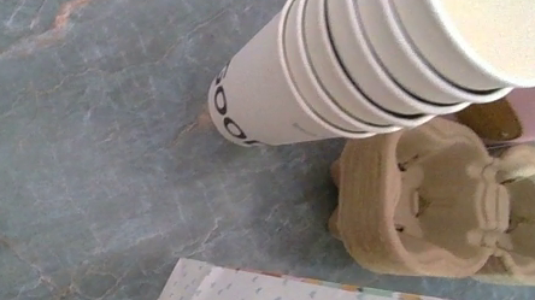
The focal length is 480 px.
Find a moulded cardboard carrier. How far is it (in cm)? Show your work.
Pixel: (454, 198)
Endpoints: (452, 277), (465, 126)
Size in the image = √((465 - 452)² + (277 - 126)²) = 152 px
Real size ≈ 10.4 cm
Distance from the camera = focal length × real size / size in the image = 480 × 10.4 / 152 = 32.8 cm
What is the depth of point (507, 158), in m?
0.348
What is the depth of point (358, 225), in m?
0.304
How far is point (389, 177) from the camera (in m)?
0.291
